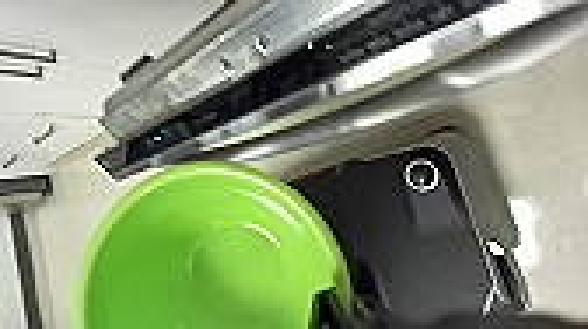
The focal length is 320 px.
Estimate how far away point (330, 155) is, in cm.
96.7
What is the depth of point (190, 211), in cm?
20.5
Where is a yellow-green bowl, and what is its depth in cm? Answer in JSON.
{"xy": [211, 250], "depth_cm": 21.3}
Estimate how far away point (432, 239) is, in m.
0.538
